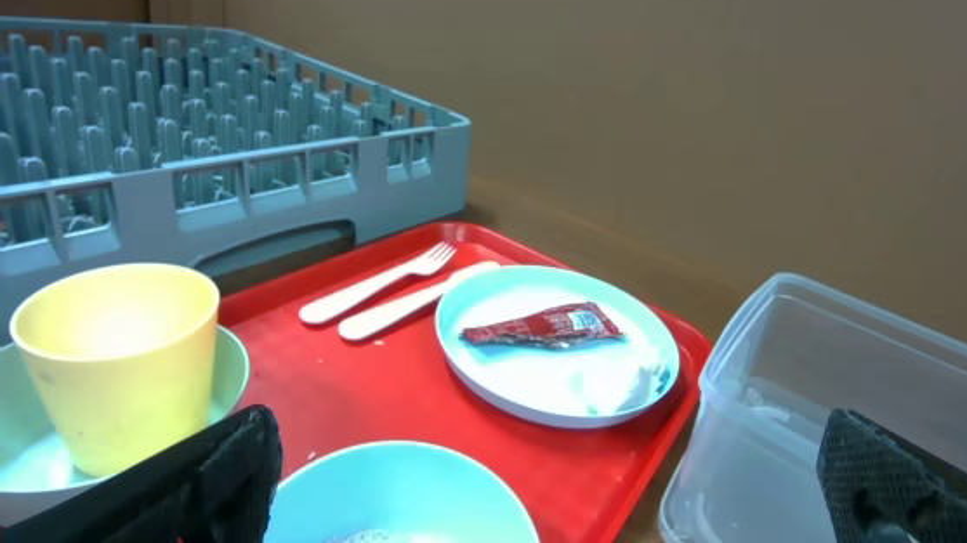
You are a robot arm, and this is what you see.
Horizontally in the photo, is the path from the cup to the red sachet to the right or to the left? Right
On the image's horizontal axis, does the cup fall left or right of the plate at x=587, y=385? Left
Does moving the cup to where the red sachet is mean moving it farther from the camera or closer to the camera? Farther
